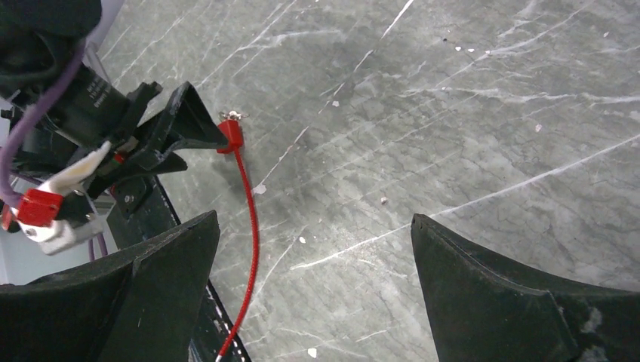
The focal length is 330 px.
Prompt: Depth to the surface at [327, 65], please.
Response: about 0.346 m

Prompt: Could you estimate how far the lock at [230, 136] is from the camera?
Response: about 0.383 m

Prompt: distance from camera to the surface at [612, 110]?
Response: about 0.220 m

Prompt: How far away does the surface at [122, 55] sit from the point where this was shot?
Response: about 0.578 m

